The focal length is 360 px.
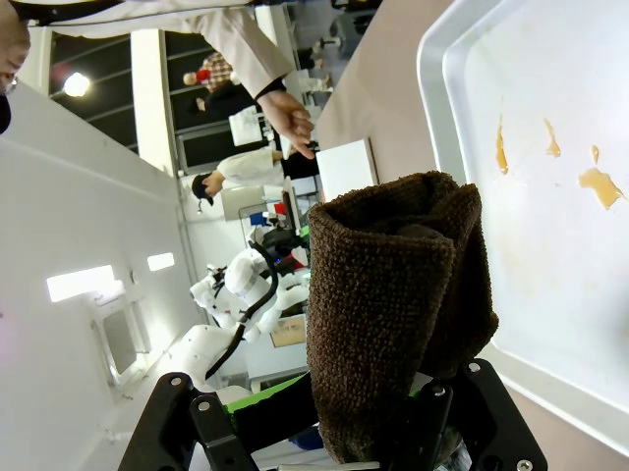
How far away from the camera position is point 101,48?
4.462m

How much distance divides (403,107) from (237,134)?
16.721 ft

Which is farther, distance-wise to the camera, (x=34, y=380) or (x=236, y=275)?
(x=34, y=380)

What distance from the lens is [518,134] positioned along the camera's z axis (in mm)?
260

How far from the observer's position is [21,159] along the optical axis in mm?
1819

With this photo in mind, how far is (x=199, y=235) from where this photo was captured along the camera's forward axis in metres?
5.880

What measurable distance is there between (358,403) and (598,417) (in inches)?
9.27

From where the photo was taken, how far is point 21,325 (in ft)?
5.169

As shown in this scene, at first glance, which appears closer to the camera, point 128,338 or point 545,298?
point 545,298

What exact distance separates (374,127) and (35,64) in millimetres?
5180

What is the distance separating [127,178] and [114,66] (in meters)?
2.353

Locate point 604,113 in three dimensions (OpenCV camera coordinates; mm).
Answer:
(187, -83, 165)

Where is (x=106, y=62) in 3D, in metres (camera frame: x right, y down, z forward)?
(-3.326, -2.885, 4.529)

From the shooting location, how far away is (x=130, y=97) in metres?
4.748

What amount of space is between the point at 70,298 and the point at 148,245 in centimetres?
201.4

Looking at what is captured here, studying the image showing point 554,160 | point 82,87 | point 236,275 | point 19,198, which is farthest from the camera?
point 82,87

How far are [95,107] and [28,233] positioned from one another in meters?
3.720

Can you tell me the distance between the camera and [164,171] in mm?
5227

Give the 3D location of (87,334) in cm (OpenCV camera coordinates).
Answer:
(-175.9, 71.0, 233.0)

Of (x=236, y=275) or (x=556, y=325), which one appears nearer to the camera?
(x=556, y=325)

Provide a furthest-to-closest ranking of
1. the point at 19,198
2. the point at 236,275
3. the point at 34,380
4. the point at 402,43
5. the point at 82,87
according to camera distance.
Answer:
the point at 82,87
the point at 19,198
the point at 34,380
the point at 236,275
the point at 402,43

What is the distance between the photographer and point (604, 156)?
0.175 metres

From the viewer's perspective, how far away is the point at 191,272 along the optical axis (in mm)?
5810
